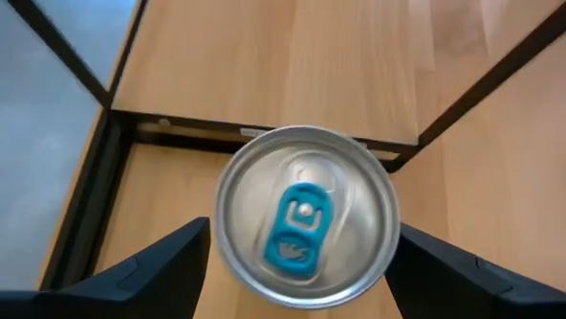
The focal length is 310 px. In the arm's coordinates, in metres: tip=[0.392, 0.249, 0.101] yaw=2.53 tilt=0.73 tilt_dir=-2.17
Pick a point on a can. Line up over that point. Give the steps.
Can: at (308, 219)
Spot straight below the gripper: (291, 229)
Error right in the image ≈ 0.002 m
Error up in the image ≈ -0.003 m
Image right, in the arm's axes = (cos(yaw), sin(yaw)) = (cos(2.53), sin(2.53)) = (-0.819, 0.574)
Image up, in the arm's axes = (-sin(yaw), cos(yaw)) = (-0.574, -0.819)
Move = error right * image right + error up * image up = 0.002 * (-0.819, 0.574) + (-0.003) * (-0.574, -0.819) = (0.000, 0.004) m
Target = tip + move = (0.392, 0.249) + (0.000, 0.004) = (0.392, 0.253) m
Distance to move = sqrt(0.000^2 + 0.004^2) = 0.004 m
Already lined up (within 0.02 m)? 0.004 < 0.02, so yes
